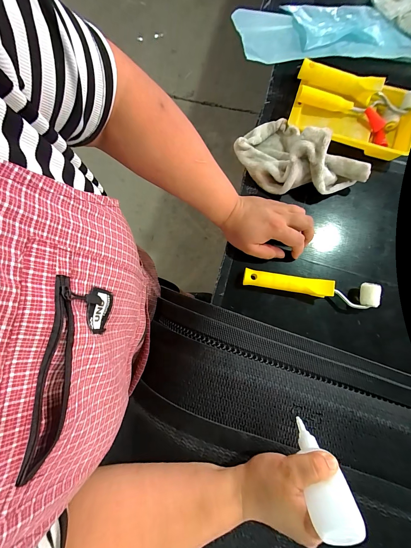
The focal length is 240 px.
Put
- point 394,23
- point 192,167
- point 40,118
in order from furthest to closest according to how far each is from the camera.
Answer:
point 394,23, point 192,167, point 40,118

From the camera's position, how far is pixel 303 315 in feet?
1.260

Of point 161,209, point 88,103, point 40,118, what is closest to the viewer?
point 40,118

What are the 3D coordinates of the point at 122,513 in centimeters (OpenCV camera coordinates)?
(-8.6, 24.9, 25.3)

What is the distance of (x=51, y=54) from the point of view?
18.4cm

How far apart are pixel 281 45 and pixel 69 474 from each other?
0.677 metres

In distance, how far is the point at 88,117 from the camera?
238mm

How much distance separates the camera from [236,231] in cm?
37.2

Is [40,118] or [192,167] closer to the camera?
[40,118]

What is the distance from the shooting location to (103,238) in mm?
209

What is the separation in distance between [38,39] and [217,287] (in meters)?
0.326

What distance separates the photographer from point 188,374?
351 mm

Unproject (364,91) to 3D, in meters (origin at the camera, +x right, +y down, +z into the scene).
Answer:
(0.260, -0.298, 0.399)

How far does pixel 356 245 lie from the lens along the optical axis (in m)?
0.404

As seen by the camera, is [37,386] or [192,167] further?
[192,167]

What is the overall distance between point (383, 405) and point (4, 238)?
1.525ft

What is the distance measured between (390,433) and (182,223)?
1177 mm

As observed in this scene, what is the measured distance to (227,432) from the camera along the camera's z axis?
0.327 metres

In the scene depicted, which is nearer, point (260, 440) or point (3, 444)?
point (3, 444)

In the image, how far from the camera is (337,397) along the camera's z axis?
0.344 metres

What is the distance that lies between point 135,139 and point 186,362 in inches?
11.74

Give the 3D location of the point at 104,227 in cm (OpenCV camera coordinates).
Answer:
(-8.9, -4.1, 21.4)

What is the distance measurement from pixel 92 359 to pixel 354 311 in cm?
37.6
